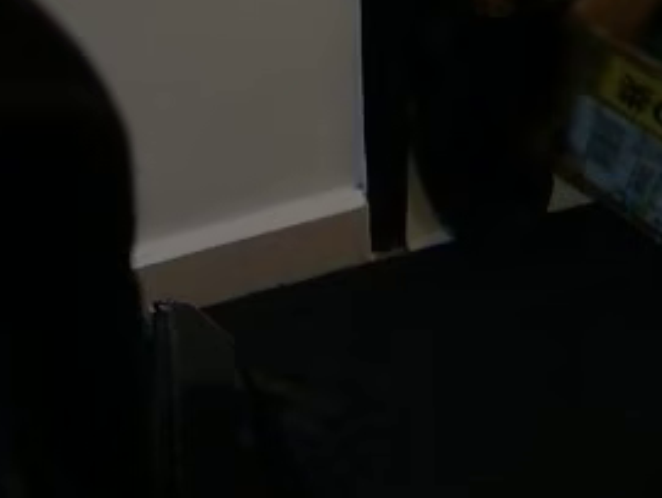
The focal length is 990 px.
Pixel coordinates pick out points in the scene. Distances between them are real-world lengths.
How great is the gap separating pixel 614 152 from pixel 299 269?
0.254 metres

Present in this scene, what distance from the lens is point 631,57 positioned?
710 millimetres

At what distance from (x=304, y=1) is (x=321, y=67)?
0.195 ft

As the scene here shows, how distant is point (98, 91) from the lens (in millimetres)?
63

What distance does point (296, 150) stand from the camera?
0.713 meters

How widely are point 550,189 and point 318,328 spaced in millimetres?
219

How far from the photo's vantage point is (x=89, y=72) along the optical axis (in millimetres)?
63

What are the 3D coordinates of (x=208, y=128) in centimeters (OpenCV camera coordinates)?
(-8.4, -8.3, 66.7)

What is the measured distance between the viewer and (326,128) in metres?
0.703

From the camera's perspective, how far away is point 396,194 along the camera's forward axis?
777 mm

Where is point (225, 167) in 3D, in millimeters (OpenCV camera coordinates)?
(-76, -59, 703)

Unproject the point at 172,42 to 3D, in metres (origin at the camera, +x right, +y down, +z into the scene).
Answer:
(-0.099, -0.128, 0.599)

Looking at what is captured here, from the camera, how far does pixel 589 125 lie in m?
0.789

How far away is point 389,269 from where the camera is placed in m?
0.828

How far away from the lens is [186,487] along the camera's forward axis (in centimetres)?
6.8
